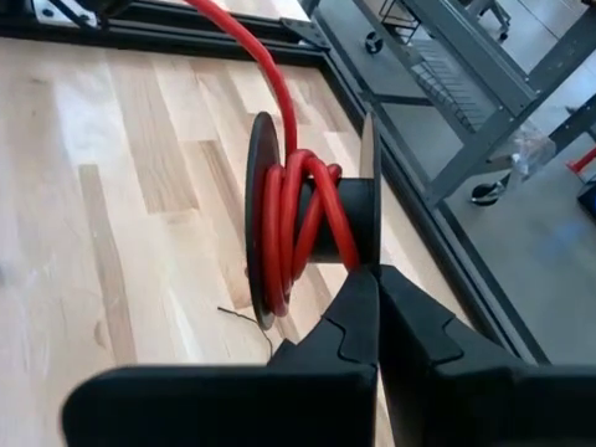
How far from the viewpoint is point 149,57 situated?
1.527 ft

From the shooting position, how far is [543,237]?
1.95 meters

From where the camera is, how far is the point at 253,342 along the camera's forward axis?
317 mm

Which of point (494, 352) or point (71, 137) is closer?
point (494, 352)

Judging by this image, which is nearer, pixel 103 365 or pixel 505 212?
pixel 103 365

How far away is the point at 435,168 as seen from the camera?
194.6 cm

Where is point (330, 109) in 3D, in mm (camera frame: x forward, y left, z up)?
(531, -45, 151)

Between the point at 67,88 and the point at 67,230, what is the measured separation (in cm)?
16.1

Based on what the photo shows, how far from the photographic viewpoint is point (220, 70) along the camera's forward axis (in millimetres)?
497

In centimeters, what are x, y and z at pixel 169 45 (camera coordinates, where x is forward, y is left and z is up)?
(47.6, 14.7, 20.7)

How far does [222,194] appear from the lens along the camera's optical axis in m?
0.39

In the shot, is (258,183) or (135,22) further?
(135,22)

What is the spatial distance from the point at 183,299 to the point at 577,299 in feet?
6.72

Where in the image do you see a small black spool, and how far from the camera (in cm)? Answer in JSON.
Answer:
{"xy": [361, 209], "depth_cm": 11.7}

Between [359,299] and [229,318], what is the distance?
256mm

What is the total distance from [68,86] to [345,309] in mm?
422

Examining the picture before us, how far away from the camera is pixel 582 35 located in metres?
0.93

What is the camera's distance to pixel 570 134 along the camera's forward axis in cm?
153.5
